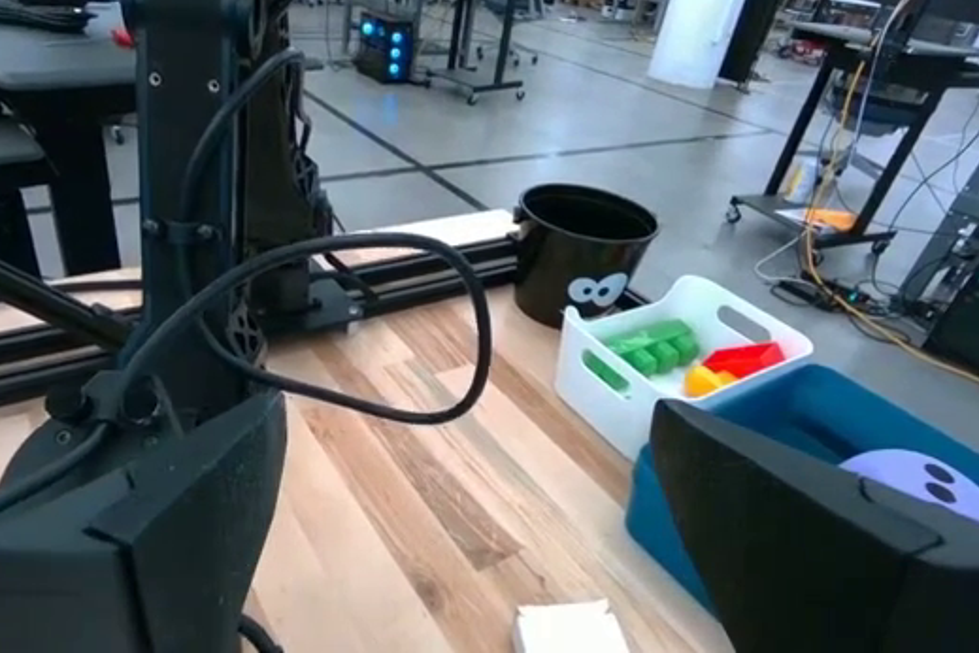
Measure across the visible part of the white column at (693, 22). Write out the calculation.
Physical size ≈ 60.3 cm
Opposite edges: (666, 14), (731, 35)
Size in pixels = √((731 − 666)² + (35 − 14)²) = 68 px
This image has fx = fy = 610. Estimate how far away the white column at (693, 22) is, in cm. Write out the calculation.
Depth = focal length × physical size / size in pixels = 610 × 60.3 / 68 = 540.9 cm
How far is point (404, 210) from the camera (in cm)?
305.4
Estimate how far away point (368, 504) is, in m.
0.437
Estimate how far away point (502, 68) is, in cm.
523.6
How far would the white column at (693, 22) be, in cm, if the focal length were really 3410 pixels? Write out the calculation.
Depth = focal length × physical size / size in pixels = 3410 × 60.3 / 68 = 3023.9 cm
